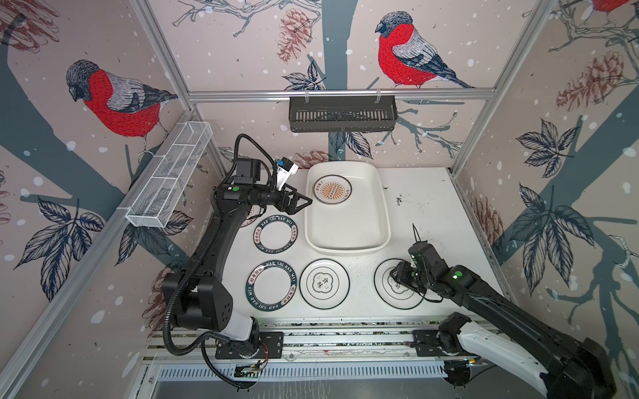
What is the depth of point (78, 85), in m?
0.565
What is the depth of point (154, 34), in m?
0.769
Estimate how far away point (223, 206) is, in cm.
53.8
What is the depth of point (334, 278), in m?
0.881
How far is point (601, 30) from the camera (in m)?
0.572
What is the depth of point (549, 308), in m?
0.735
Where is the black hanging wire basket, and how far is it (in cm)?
(308, 114), 95.6 cm
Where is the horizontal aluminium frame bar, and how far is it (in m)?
(196, 96), 0.935 m
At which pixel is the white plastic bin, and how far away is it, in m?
(346, 205), 1.087 m
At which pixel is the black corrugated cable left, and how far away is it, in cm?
(207, 240), 47.6 cm
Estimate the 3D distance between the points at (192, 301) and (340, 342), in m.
0.510
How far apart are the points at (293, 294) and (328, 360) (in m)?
0.223
